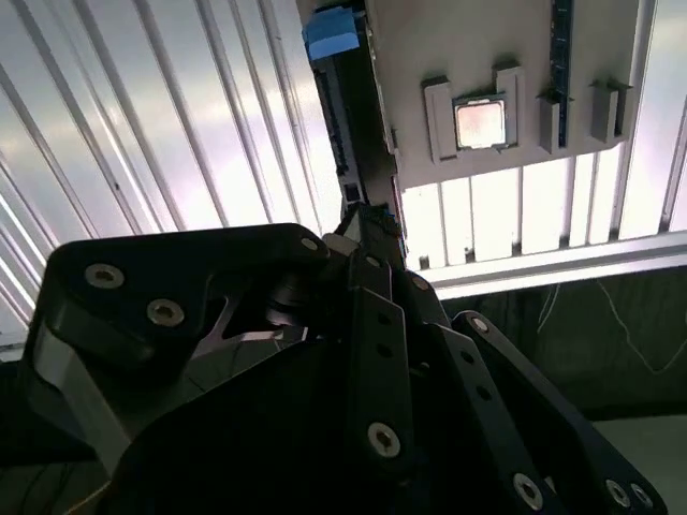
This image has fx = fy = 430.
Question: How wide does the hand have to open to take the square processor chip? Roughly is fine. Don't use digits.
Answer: three centimetres

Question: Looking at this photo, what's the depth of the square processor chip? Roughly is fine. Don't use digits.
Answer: twenty-nine centimetres

